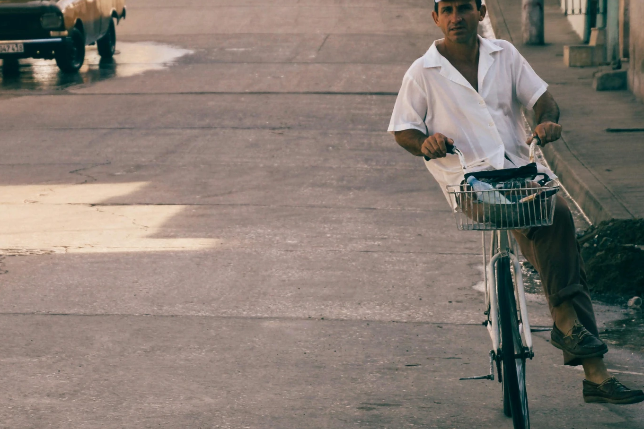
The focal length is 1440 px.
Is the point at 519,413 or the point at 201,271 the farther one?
the point at 201,271

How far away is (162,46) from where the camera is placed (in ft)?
78.7

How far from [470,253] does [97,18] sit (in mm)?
13639

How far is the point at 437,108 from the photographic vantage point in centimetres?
568

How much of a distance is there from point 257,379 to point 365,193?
19.7ft

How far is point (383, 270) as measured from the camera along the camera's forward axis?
9027 millimetres

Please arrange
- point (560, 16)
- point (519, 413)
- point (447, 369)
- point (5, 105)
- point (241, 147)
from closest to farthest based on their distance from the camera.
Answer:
point (519, 413)
point (447, 369)
point (241, 147)
point (5, 105)
point (560, 16)

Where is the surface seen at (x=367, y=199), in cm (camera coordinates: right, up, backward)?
(38, 12, -1195)

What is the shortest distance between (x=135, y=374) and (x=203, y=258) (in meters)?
2.93

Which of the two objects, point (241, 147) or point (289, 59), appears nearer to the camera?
point (241, 147)

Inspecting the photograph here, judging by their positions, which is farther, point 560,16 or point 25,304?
point 560,16

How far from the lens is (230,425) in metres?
5.61

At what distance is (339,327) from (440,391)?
1.32 metres

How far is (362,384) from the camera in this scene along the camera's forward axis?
6310mm

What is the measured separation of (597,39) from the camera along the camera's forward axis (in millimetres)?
21672

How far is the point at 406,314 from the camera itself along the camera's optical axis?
7.84 metres

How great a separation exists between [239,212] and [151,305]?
3275 millimetres

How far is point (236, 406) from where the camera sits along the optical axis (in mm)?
5896

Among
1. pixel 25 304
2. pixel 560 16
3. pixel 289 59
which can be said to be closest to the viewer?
pixel 25 304

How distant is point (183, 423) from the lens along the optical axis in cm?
564

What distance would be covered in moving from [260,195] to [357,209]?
3.25 feet

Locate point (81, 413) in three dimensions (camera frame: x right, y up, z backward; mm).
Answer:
(-959, -794, -5749)

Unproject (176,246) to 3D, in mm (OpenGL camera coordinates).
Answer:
(-989, -217, -9775)
